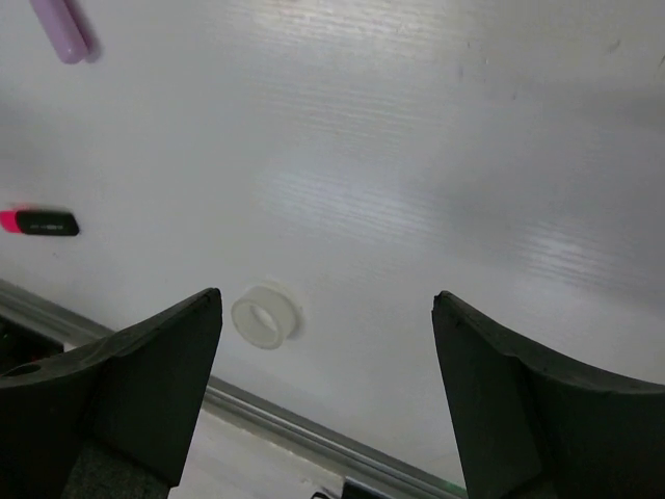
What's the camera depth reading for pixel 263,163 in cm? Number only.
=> 27.8
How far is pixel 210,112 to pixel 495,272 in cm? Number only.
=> 21.4
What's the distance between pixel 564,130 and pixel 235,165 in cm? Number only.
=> 20.6
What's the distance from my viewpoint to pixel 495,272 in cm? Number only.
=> 24.6
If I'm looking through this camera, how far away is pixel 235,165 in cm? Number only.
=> 28.9
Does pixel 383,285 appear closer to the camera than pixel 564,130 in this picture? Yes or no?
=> No
